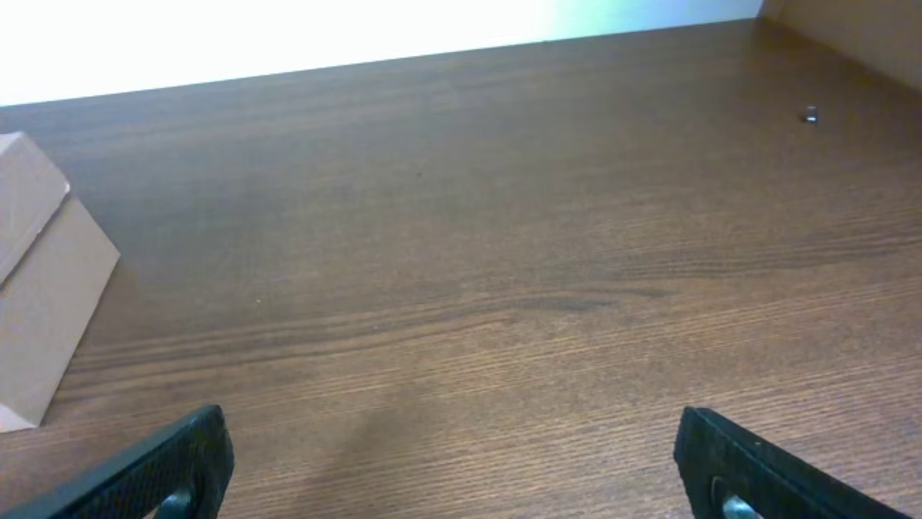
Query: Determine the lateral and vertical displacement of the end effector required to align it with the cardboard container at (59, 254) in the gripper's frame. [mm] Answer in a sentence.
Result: The alignment correction needed for the cardboard container at (59, 254) in the tool frame is 242 mm left and 43 mm down.
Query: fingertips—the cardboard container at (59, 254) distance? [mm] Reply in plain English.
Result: Straight-line range from the fingertips to the cardboard container at (59, 254): 306 mm.
